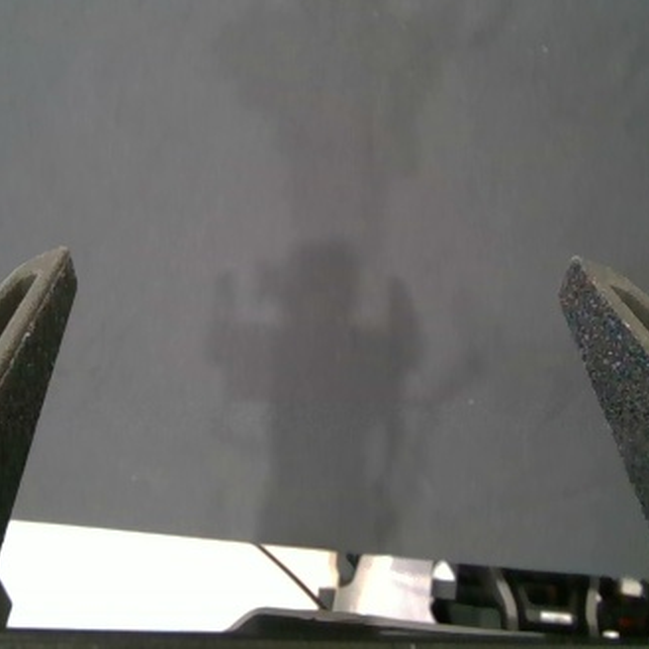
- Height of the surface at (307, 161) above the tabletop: 0 mm
